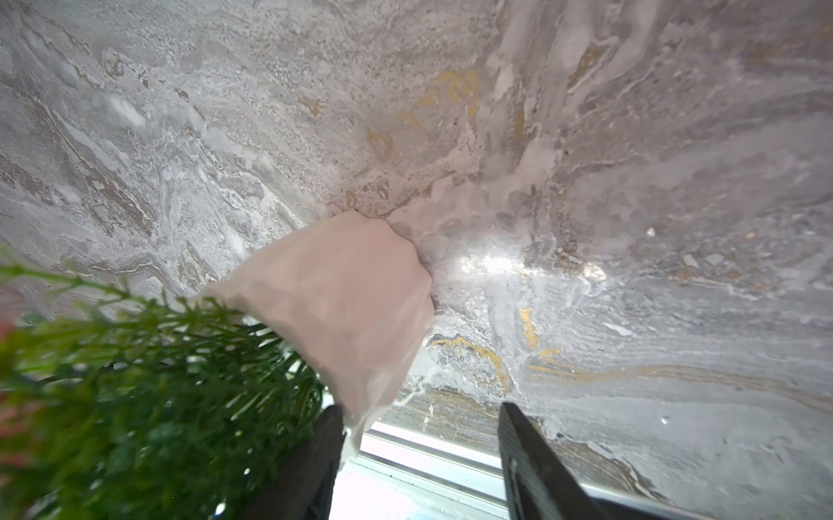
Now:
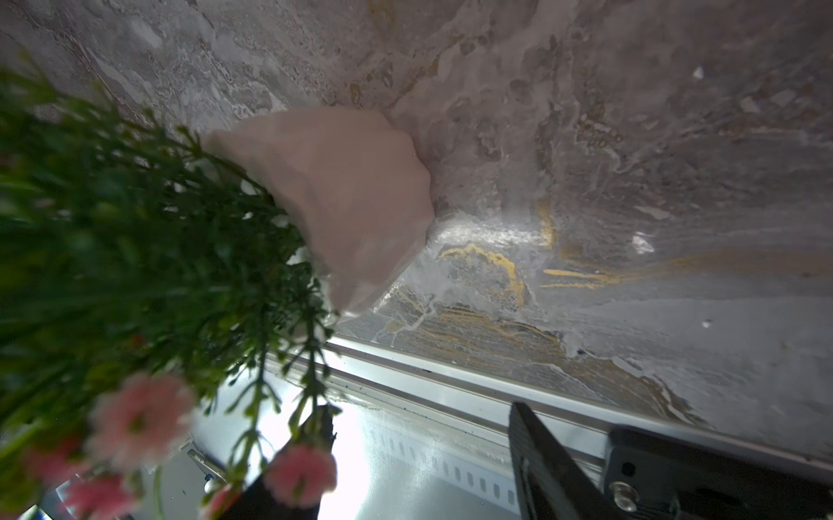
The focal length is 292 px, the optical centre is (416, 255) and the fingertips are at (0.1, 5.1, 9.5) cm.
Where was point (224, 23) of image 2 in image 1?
[216, 118]
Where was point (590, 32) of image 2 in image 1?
[564, 188]
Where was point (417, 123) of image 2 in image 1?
[411, 232]
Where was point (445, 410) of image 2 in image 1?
[431, 478]
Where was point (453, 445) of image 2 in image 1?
[439, 513]
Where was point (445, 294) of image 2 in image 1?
[434, 377]
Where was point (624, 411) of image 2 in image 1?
[598, 486]
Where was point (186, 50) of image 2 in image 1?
[172, 133]
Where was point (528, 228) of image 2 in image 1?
[512, 329]
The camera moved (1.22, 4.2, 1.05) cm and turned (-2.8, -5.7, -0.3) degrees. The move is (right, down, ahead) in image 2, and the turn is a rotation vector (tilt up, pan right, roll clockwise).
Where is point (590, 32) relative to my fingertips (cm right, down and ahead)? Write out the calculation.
Same point in image 1: (564, 188)
Lens distortion: small
Without the rotation = (564, 188) rotated by (2.8, 5.7, 0.3) degrees = (605, 169)
Shift in y = 169 - 32 = 137 px
Pixels from centre = 169 - 255 = -86 px
Depth = (focal length * move down - pixels from centre * move ahead) / shift = (292 * 4.2 - (-86) * 1.05) / 137 = (1226.4 - (-90.3)) / 137 = 1316.7 / 137 = 9.6 cm
Right of the camera: about 5.7 cm
Down from the camera: about -6.9 cm
From the fingertips = (right, down, depth) - fingertips = (5.7, -6.9, 9.6) - (0.1, 5.1, 9.5) = (5.6, -12.0, 0.1) cm
Would the fingertips close on that exact spot? no
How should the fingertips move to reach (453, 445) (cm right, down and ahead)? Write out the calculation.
Same point in image 1: (439, 513)
Lens distortion: small, but non-square pixels can throw off triangulation
Estimated depth: about 23.5 cm
Right of the camera: about 2.9 cm
Down from the camera: about 14.3 cm
From the fingertips = (right, down, depth) - fingertips = (2.9, 14.3, 23.5) - (0.1, 5.1, 9.5) = (2.8, 9.2, 14.0) cm
Would the fingertips close on that exact spot? no
